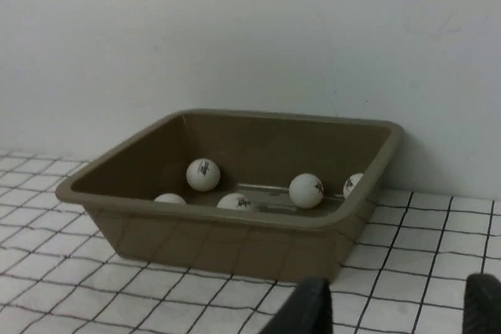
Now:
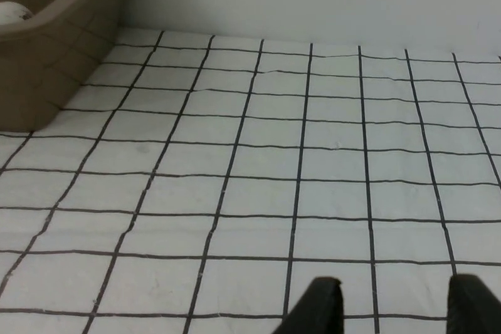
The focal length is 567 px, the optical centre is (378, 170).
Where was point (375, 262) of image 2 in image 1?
out of view
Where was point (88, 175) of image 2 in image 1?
[364, 331]
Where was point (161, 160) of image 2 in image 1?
[417, 321]
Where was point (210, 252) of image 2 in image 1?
out of view
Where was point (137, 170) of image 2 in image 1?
[400, 330]
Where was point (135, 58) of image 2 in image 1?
[392, 219]
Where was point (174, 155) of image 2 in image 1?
[427, 317]
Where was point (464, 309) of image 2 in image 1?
on the gripper
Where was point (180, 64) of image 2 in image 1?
[427, 226]
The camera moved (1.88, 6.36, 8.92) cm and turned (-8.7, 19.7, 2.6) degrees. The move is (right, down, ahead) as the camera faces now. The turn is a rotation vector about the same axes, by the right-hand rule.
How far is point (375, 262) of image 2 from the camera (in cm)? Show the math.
Same point in image 1: out of view, so can't triangulate
Depth by eye ≈ 33.3 cm
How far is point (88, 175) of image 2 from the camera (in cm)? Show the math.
Same point in image 1: (364, 331)
Lens distortion: small
Corrected for the turn = (364, 331) rotated by (8.7, -19.7, -2.6) degrees = (168, 253)
Shift in x = 168 − 88 = 80 px
Pixels from centre = 168 − 378 = -210 px
Depth = (focal length × move right − pixels from centre × move ahead) / shift = (567 × 1.88 − (-210) × 8.92) / 80 = (1065.96 − (-1873.2)) / 80 = 2939.16 / 80 = 36.7 cm
